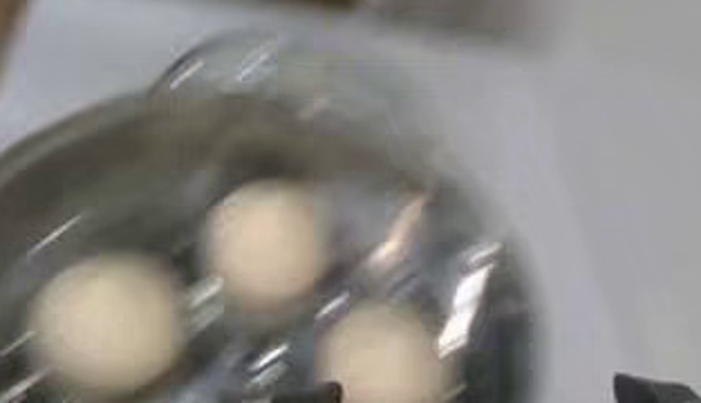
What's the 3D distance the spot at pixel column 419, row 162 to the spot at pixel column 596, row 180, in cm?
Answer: About 42.7cm
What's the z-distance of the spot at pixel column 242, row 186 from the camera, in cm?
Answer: About 49.8cm
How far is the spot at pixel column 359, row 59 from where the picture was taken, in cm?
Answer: About 90.4cm
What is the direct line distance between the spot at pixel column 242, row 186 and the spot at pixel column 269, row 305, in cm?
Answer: About 8.9cm
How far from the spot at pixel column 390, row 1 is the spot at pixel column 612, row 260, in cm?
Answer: About 68.4cm
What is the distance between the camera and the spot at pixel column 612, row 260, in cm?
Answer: About 74.2cm
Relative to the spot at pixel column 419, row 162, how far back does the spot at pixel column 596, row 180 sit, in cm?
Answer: About 35.4cm
